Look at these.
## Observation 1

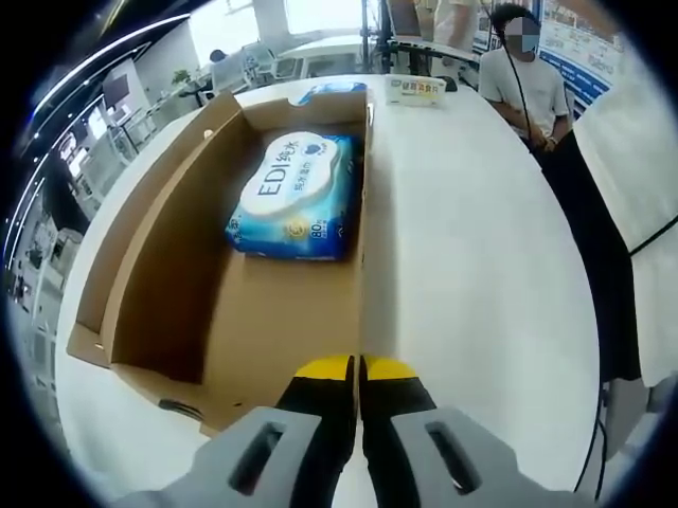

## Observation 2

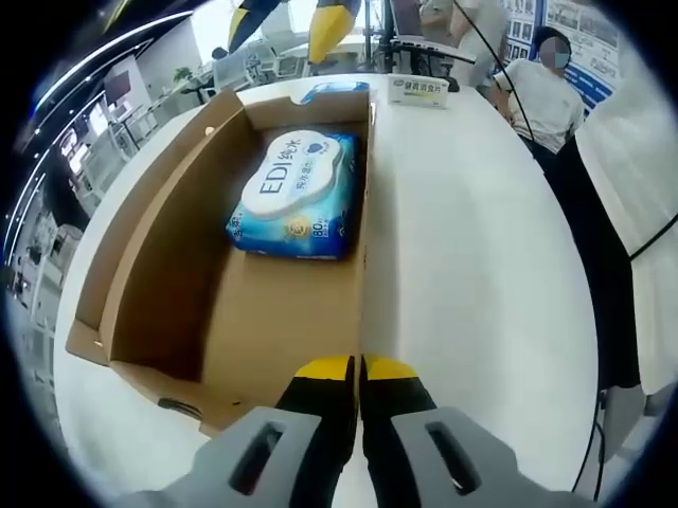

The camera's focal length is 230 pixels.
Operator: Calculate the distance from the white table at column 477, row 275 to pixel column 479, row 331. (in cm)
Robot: 5.2 centimeters
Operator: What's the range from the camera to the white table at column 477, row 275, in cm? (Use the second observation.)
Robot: 17.9 centimeters
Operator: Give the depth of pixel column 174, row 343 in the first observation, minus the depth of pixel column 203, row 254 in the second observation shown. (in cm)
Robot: -4.5 centimeters
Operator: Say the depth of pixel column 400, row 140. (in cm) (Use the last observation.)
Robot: 28.7 centimeters
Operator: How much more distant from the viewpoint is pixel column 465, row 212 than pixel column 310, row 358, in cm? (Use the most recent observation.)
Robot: 6.4 centimeters
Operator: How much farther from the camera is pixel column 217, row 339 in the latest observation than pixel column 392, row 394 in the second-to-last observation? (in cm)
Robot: 8.7 centimeters
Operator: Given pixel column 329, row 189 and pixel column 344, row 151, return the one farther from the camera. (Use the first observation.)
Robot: pixel column 344, row 151
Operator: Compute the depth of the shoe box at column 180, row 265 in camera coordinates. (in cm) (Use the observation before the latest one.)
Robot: 14.4 centimeters
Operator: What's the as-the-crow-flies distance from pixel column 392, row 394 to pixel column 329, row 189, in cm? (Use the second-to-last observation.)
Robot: 14.1 centimeters
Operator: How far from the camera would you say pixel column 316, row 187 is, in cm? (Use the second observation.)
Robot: 15.7 centimeters
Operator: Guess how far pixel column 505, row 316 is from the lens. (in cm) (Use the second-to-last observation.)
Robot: 15.7 centimeters
